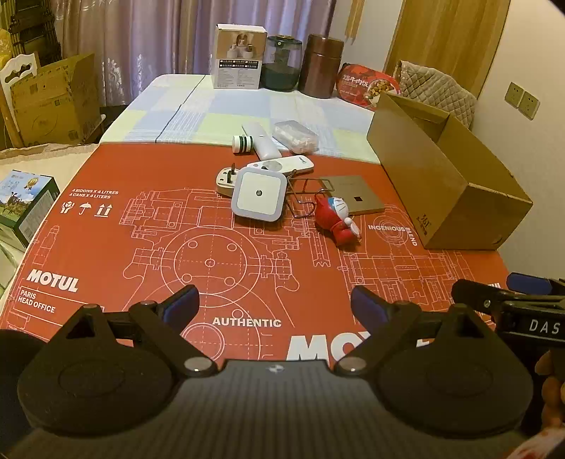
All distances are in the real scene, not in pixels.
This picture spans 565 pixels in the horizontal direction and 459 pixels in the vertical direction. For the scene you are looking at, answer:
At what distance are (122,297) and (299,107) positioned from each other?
0.605m

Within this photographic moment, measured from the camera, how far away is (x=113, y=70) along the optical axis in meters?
1.264

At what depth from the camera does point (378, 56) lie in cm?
77.0

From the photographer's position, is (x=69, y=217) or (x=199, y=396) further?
(x=69, y=217)

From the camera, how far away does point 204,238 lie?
0.316 m

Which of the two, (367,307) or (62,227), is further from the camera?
(62,227)

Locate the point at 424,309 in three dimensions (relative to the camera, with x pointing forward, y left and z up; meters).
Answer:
(0.286, -0.188, -0.107)

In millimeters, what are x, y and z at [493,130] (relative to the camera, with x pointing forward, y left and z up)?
(749, -886, 388)

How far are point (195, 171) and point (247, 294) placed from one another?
230mm

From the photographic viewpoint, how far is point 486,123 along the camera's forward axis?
2.571 ft

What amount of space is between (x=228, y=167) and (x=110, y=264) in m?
0.221

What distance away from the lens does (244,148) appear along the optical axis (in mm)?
447

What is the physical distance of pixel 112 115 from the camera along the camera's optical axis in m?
1.368

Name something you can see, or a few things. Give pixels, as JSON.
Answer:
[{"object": "thin metal wire rack", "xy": [307, 198]}]

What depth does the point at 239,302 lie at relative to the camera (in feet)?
0.873

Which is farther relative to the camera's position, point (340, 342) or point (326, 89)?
point (326, 89)

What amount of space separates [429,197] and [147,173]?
441mm

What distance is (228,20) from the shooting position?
1183 millimetres
